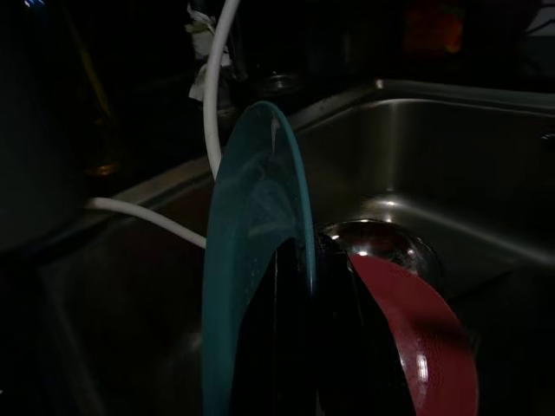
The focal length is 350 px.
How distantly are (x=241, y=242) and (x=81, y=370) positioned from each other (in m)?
0.120

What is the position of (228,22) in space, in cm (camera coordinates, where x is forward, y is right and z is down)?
(26.9, -4.1, -14.2)

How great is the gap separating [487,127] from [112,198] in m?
0.451

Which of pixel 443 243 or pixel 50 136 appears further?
pixel 443 243

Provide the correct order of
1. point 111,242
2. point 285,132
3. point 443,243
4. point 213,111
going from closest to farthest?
point 285,132, point 213,111, point 111,242, point 443,243

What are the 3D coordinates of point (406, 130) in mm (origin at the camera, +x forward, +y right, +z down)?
(515, 181, -114)

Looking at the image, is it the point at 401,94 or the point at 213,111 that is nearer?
the point at 213,111

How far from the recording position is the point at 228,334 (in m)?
0.198

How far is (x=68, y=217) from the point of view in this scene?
283 mm

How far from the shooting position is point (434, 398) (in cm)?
29.4

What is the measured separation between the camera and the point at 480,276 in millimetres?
452

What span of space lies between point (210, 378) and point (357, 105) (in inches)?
16.37

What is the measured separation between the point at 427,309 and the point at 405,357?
0.162 feet

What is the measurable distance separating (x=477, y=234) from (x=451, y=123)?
15.9cm

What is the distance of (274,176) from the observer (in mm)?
166

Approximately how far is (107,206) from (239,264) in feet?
0.584

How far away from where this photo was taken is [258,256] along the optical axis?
18.1 centimetres

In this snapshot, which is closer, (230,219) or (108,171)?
(230,219)

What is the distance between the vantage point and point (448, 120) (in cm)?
48.2

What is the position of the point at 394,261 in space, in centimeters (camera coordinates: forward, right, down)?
(43.9, 13.9, 6.6)

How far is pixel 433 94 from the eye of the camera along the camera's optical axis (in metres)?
0.500

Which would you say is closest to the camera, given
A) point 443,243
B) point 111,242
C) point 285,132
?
point 285,132

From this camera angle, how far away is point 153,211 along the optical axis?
0.344 m
